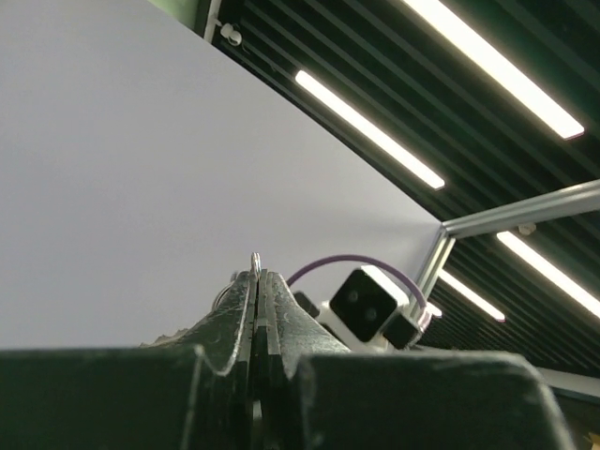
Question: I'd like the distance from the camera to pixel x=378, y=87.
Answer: About 8.1 feet

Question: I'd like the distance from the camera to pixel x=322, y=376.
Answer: About 0.1 feet

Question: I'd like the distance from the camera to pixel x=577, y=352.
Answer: About 12.8 feet

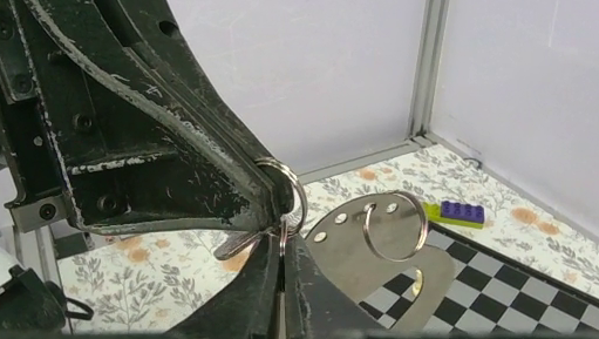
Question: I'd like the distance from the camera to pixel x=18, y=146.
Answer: About 0.6 feet

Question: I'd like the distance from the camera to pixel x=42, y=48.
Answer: About 0.5 feet

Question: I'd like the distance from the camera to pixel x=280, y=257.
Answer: About 0.4 feet

